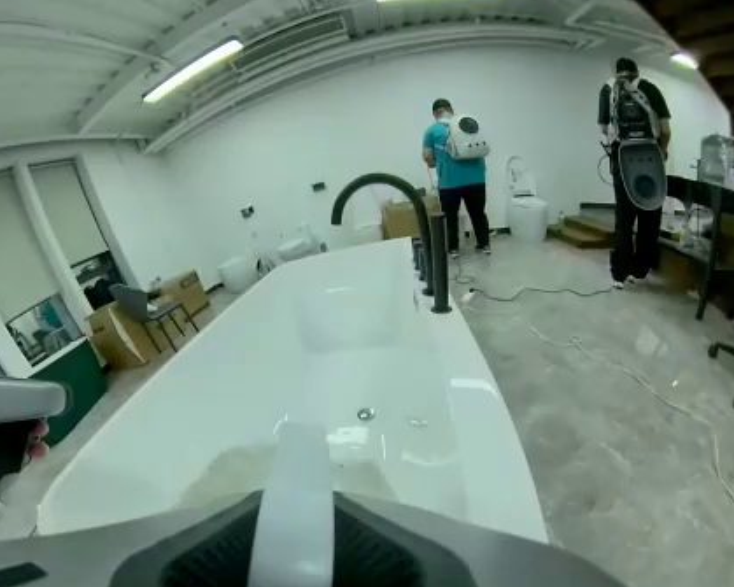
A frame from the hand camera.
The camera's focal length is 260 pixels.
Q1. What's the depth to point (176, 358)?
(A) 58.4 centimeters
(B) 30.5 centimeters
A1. A

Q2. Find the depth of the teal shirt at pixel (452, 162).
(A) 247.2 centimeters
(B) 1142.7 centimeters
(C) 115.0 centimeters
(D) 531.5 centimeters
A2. A

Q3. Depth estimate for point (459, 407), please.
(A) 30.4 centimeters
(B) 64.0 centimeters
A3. A

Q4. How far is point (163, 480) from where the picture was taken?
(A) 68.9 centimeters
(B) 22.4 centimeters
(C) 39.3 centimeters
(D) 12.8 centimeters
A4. C

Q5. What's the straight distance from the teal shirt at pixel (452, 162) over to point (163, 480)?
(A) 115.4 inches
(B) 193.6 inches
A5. A

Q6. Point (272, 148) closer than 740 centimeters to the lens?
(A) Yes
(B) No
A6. A

